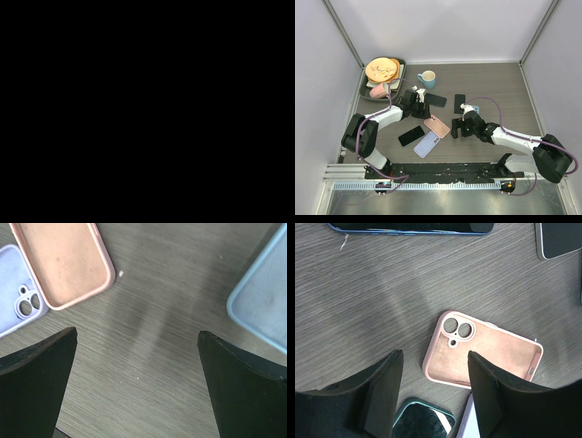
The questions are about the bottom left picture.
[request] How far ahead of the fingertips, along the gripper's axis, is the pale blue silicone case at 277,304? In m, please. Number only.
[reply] 0.017
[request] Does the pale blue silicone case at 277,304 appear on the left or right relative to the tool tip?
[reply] right
